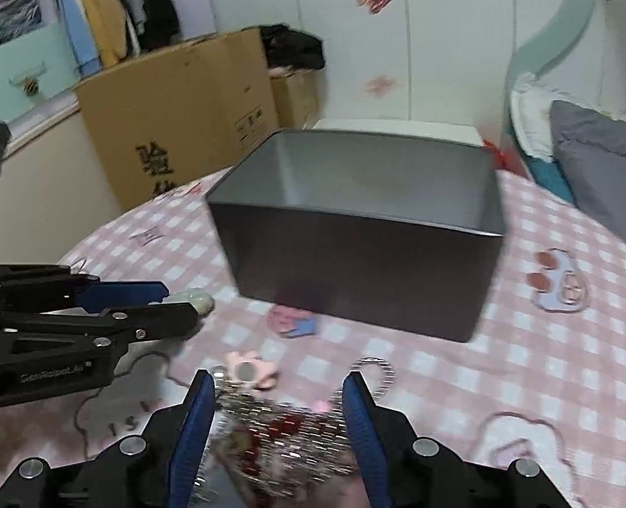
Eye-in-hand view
**Question:** Tell me how far into the scene pixel <536, 344> sits, measured from the camera. [cm] Leave out the unit.
**Answer:** 15.8

**Question:** camera distance: pixel <308, 251> less than pixel <79, 97>?
**Answer:** yes

**Question:** closer one? pixel <417, 181> / pixel <317, 114>
**Answer:** pixel <417, 181>

**Question:** camera distance: pixel <534, 311> less than pixel <492, 375>?
**Answer:** no

**Question:** Please estimate how far pixel <536, 344> lies from pixel <492, 375>. [cm] Leave out the unit.
**Answer:** 3.6

